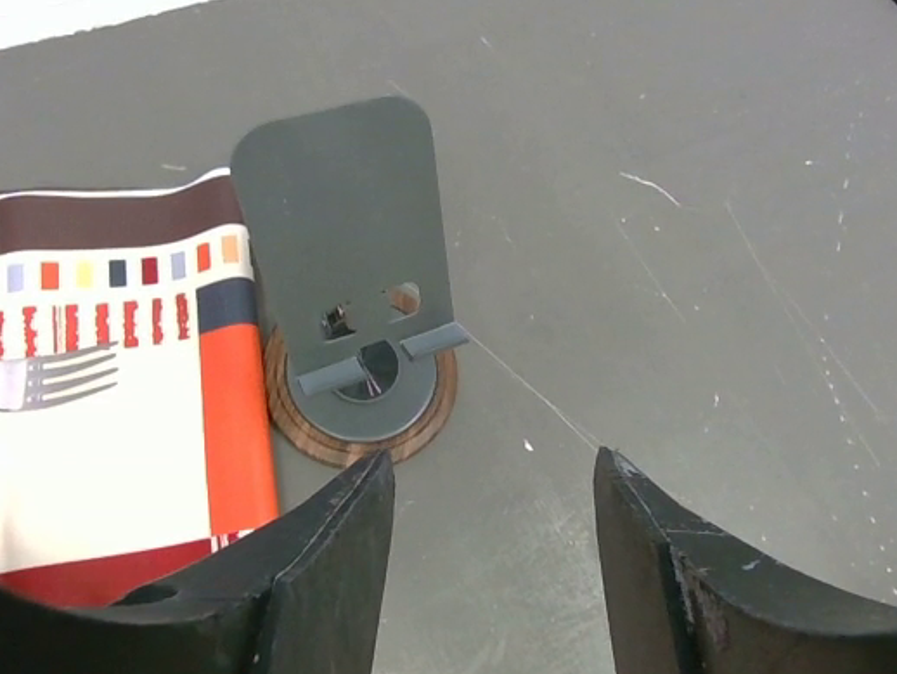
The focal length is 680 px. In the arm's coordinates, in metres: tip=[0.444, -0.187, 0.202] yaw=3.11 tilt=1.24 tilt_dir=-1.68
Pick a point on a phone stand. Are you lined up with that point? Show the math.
Phone stand: pixel (352, 245)
Spot straight below the gripper: (411, 556)
Gap right in the picture ≈ -0.035 m
Gap up in the picture ≈ 0.095 m
Picture right, in the arm's axes = (cos(yaw), sin(yaw)) = (cos(3.11), sin(3.11)) = (-1.000, 0.032)
Picture up, in the arm's axes = (-sin(yaw), cos(yaw)) = (-0.032, -1.000)
Move = gap right · picture right + gap up · picture up = -0.035 · (-1.000, 0.032) + 0.095 · (-0.032, -1.000) = (0.032, -0.096) m
New position = tip + move = (0.444, -0.187) + (0.032, -0.096) = (0.476, -0.283) m
Distance to move = √(0.032² + (-0.096)²) = 0.101 m
Lined up (within 0.02 m)? 0.101 ≥ 0.02, so no
